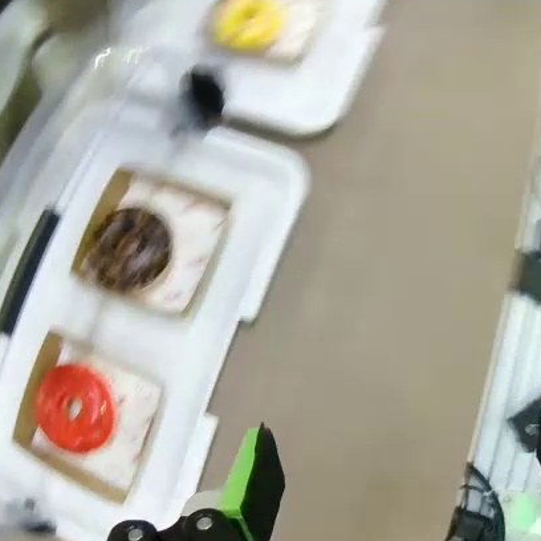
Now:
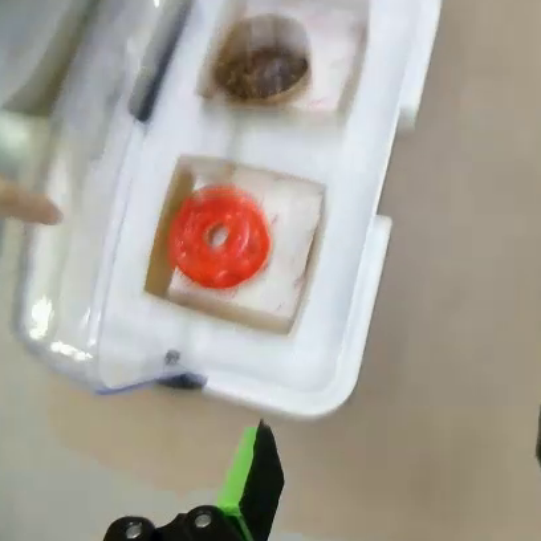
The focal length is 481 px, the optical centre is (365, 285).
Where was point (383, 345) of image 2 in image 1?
hidden
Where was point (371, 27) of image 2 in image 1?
[228, 231]
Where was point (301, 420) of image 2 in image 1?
out of view
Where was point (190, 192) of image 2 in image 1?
[55, 363]
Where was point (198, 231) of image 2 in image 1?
[58, 399]
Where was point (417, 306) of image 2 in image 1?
hidden
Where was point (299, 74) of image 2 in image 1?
[158, 269]
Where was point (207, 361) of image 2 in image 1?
[58, 511]
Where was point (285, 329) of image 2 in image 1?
[122, 498]
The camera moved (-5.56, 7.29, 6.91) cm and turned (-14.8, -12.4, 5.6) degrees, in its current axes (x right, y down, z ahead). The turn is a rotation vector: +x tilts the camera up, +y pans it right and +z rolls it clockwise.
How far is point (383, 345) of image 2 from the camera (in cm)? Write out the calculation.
In image 1: hidden, so can't triangulate
Depth by eye ≈ 41.5 cm
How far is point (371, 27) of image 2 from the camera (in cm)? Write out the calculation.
In image 1: (228, 231)
Lens distortion: too large to triangulate
Depth by eye ≈ 41.5 cm
